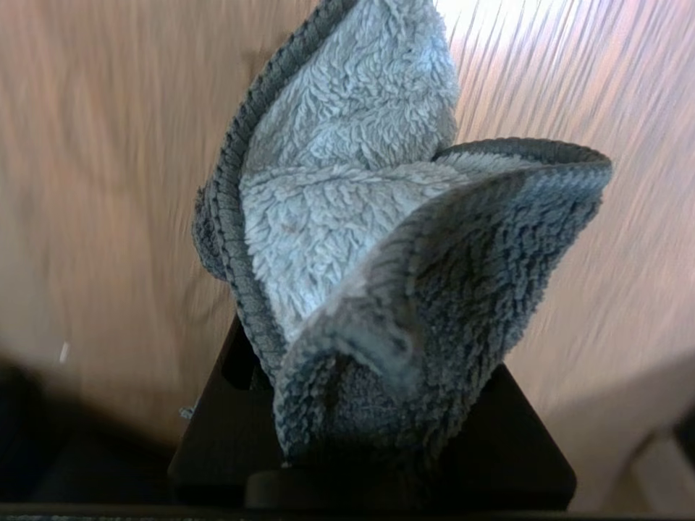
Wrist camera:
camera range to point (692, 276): 15.9 inches
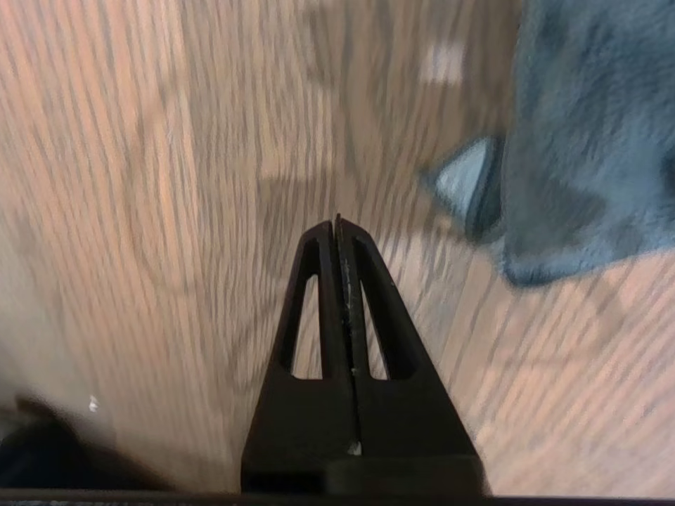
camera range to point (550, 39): 4.1 inches
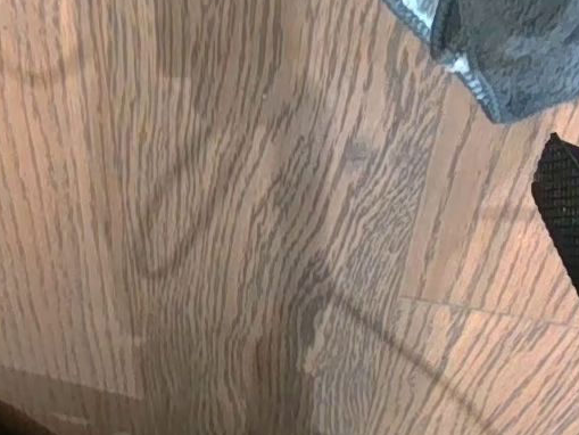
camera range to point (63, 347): 16.4 inches
